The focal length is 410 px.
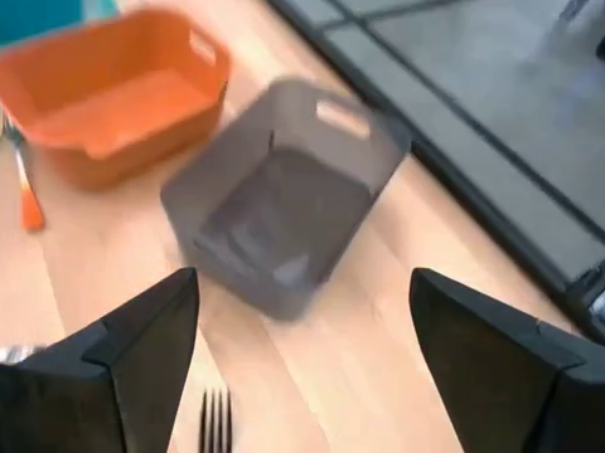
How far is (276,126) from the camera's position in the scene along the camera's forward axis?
42.1 centimetres

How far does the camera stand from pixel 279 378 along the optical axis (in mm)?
313

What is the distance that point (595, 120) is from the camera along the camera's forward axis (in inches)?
82.12

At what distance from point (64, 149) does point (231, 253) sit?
0.159 meters

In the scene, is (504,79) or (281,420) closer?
(281,420)

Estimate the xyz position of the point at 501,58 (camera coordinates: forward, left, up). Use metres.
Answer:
(2.291, -1.062, 0.907)

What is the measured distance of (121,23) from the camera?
0.413 meters

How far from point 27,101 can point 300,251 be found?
301mm

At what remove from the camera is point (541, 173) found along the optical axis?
1817 mm

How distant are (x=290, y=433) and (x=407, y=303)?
0.149m

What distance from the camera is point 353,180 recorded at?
17.09 inches

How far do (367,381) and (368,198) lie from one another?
0.181 meters

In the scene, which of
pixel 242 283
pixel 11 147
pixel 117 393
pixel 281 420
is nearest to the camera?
pixel 117 393

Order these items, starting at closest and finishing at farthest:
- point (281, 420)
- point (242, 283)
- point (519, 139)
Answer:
point (281, 420) < point (242, 283) < point (519, 139)

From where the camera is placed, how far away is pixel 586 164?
1.893 metres

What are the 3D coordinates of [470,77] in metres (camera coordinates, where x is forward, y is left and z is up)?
(2.148, -0.846, 0.758)

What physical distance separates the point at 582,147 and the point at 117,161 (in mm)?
2165

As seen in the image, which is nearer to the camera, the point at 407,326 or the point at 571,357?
the point at 571,357

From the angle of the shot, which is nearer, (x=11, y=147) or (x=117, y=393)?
(x=117, y=393)

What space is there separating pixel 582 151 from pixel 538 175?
1.055 feet

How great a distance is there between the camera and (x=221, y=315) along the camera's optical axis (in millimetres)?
333

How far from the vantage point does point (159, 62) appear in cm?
46.8

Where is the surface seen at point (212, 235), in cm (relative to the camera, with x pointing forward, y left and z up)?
(36.7, 8.3, -0.9)
